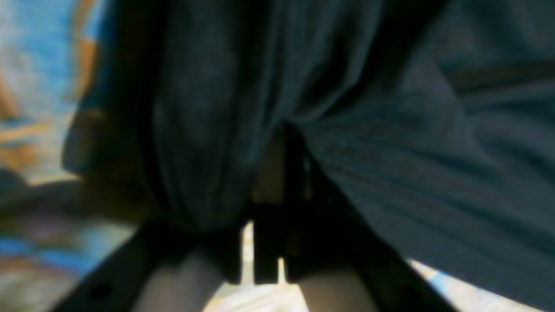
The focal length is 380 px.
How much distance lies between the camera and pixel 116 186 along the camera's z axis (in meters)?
0.099

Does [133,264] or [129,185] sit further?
[129,185]

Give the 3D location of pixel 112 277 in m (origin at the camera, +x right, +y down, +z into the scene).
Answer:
(-0.030, 0.022, 0.065)

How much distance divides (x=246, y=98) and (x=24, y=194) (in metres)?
0.061

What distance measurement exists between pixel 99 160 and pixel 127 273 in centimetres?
4.0

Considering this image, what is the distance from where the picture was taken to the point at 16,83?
0.270 ft

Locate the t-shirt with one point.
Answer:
(505, 127)

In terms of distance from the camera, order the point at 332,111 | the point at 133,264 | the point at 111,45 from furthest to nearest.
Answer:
1. the point at 332,111
2. the point at 111,45
3. the point at 133,264

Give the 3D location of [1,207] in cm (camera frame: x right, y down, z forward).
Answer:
(-6.6, 1.2, 8.6)

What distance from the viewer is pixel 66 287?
9.7 cm

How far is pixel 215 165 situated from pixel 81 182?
3.5 cm

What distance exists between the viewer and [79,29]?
0.285 feet

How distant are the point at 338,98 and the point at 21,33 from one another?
89 millimetres

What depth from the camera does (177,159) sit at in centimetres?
9.8

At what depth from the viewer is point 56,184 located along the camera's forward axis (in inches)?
3.58

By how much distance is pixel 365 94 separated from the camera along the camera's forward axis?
0.131 meters

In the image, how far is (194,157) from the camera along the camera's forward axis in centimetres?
10.0

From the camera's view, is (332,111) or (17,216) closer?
(17,216)
